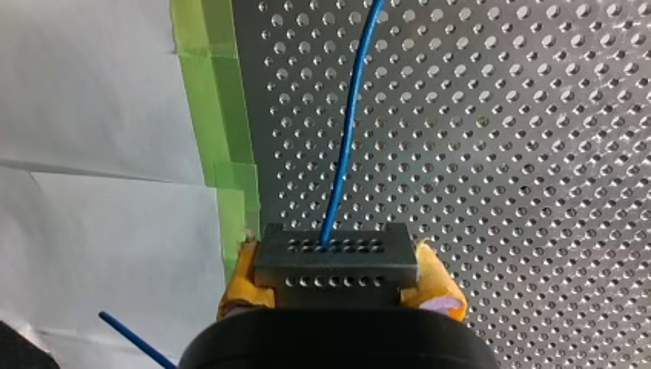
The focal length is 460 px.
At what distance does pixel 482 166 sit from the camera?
1.270 feet

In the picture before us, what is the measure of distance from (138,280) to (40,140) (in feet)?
0.575

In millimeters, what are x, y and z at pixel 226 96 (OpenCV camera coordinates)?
(-85, -85, 390)

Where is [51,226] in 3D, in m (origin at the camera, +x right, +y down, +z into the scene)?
(-0.295, 0.031, 0.496)

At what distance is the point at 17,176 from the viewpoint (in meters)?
0.466

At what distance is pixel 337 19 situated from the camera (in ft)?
1.146

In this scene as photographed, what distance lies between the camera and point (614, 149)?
1.202ft

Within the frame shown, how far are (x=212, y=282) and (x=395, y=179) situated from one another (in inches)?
8.95

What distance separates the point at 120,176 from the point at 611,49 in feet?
1.404

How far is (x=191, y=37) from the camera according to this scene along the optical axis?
14.61 inches

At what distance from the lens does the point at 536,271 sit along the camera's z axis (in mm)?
430

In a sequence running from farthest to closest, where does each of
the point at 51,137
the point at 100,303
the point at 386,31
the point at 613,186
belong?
the point at 100,303 > the point at 51,137 > the point at 613,186 > the point at 386,31

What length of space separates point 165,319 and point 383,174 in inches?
12.35

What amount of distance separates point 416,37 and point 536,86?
0.322 ft

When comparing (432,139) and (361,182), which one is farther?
(361,182)

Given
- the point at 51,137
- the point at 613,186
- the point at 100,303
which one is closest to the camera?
the point at 613,186

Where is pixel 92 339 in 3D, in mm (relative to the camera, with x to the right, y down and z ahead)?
(-297, 179, 587)

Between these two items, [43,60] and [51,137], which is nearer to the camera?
[43,60]

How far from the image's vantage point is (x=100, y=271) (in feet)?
1.708

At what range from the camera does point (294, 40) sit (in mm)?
361

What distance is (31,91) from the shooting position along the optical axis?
420mm

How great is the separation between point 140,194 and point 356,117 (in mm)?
228

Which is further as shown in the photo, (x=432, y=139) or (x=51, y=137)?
(x=51, y=137)
